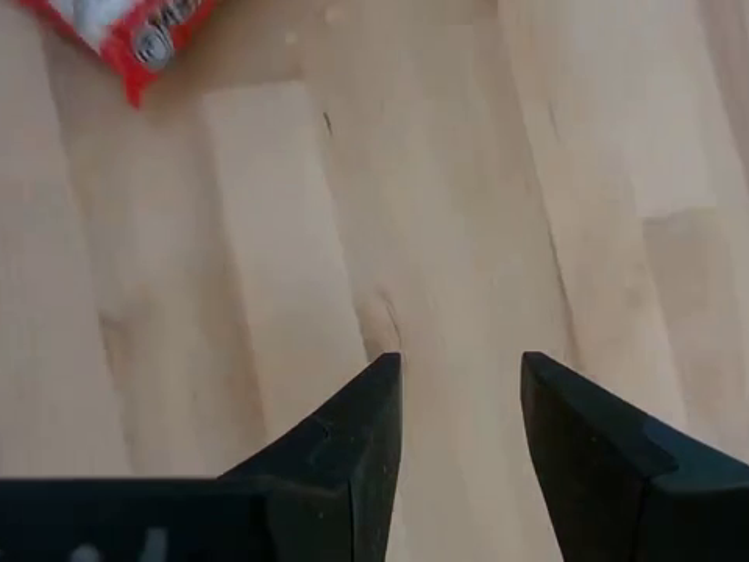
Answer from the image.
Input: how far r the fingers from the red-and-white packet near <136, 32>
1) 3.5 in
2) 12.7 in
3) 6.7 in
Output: 3
